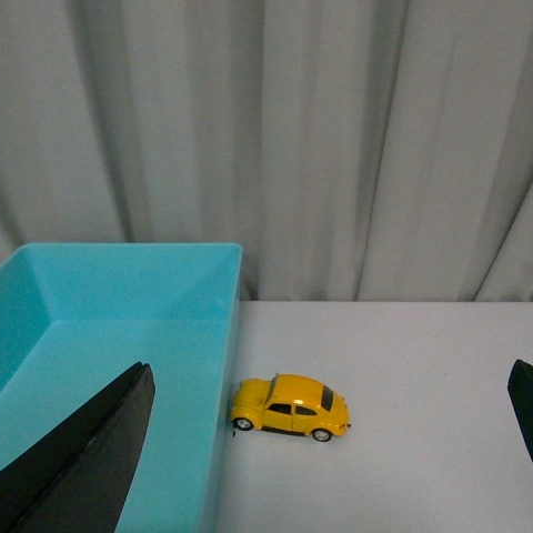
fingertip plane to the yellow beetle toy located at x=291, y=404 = 19.5 cm
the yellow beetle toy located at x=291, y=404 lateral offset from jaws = left by 0.2 cm
